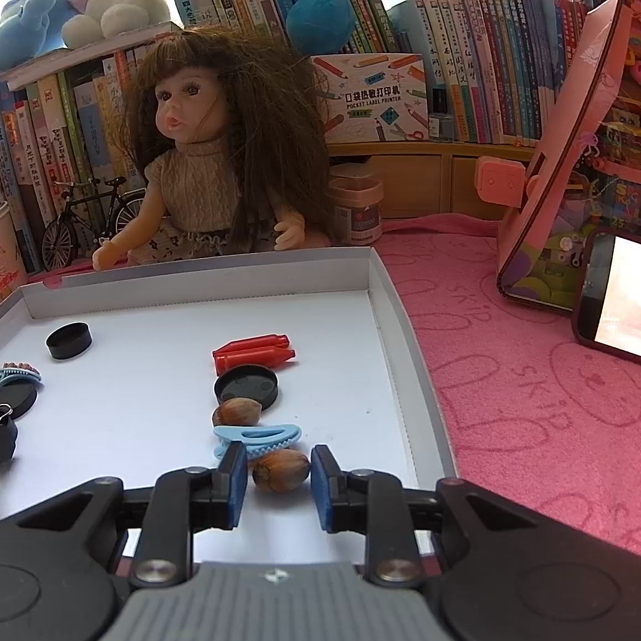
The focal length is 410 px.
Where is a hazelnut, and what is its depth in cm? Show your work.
Pixel: (282, 470)
Opposite edges: (271, 451), (291, 491)
Apparent span = sqrt((291 - 271)^2 + (491 - 451)^2) = 45 px
Physical span ≈ 1.8 cm
Distance from the camera = focal length * physical span / apparent span = 410 * 1.8 / 45 = 16.4 cm
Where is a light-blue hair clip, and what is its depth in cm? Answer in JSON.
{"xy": [257, 435], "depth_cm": 17.9}
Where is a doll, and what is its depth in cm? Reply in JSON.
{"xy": [222, 161], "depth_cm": 30.8}
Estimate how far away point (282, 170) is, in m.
0.300
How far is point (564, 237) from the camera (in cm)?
22.6
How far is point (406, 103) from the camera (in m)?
0.351
